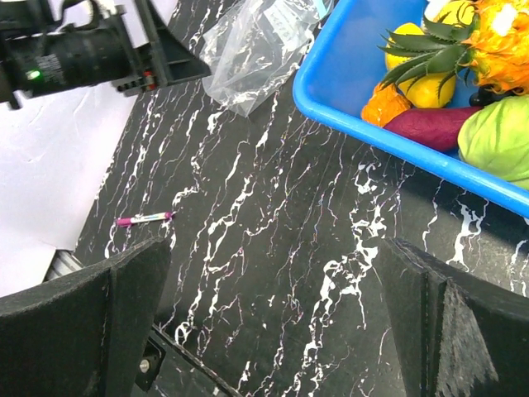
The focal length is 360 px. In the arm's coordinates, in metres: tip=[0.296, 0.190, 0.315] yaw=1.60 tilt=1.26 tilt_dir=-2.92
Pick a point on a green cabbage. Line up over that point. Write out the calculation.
Green cabbage: at (525, 140)
Where the gripper would land: (423, 292)
Error right in the picture ≈ 0.116 m
Error up in the picture ≈ 0.109 m
Picture right, in the arm's axes = (cos(yaw), sin(yaw)) = (cos(1.60), sin(1.60)) = (-0.029, 1.000)
Picture up, in the arm's axes = (-sin(yaw), cos(yaw)) = (-1.000, -0.029)
Move = error right × picture right + error up × picture up = 0.116 × (-0.029, 1.000) + 0.109 × (-1.000, -0.029) = (-0.112, 0.113) m
New position = tip + move = (0.296, 0.190) + (-0.112, 0.113) = (0.184, 0.303) m
Distance to move = √((-0.112)² + 0.113²) = 0.159 m
Lined up to begin with (within 0.02 m)? 0.159 ≥ 0.02, so no
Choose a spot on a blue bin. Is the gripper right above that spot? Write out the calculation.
Blue bin: at (405, 145)
Where the gripper would land: (423, 292)
Error right in the picture ≈ 0.026 m (measured parallel to the ground, though from here the point appears left of the landing spot)
Error up in the picture ≈ 0.113 m
Picture right, in the arm's axes = (cos(yaw), sin(yaw)) = (cos(1.60), sin(1.60)) = (-0.029, 1.000)
Picture up, in the arm's axes = (-sin(yaw), cos(yaw)) = (-1.000, -0.029)
Move = error right × picture right + error up × picture up = 0.026 × (-0.029, 1.000) + 0.113 × (-1.000, -0.029) = (-0.114, 0.023) m
New position = tip + move = (0.296, 0.190) + (-0.114, 0.023) = (0.182, 0.213) m
Distance to move = √((-0.114)² + 0.023²) = 0.116 m
Lined up (within 0.02 m)? 0.116 ≥ 0.02, so no
